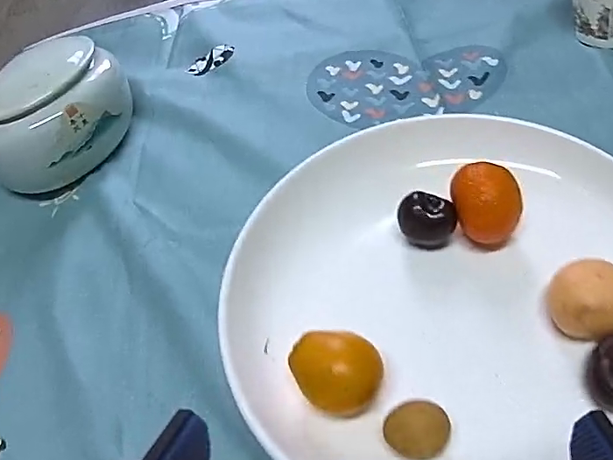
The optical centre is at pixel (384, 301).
Input: The camera defines the axes x right, y up, z backward. What's the position of the paper cup relative to it in mm?
Output: (195, 243, -413)
Input: Give three numbers, x, y, z, in mm: the position of the lidded ceramic jar relative to the camera, with axes x right, y up, z backward.
Output: (-236, 110, -317)
Input: Using a camera-centered coordinate system with x right, y up, z backward, where is the dark plum, in mm?
Output: (21, 26, -288)
